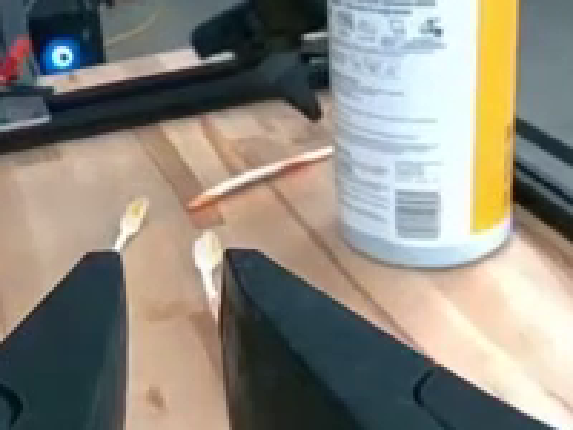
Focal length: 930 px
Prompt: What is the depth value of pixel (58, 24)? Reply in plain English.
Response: It's 2.374 m away.

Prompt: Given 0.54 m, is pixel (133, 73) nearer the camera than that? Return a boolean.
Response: False

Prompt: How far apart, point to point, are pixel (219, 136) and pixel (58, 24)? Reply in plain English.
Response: It comes to 1.727 m.

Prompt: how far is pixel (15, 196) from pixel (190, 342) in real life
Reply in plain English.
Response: roughly 0.250 m

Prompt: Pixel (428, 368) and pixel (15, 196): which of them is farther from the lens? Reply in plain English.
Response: Pixel (15, 196) is further away.

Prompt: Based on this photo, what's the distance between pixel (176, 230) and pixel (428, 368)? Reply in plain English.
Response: Somewhere around 0.584 m.

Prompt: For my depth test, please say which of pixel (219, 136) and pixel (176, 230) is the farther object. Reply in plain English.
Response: The more distant is pixel (219, 136).

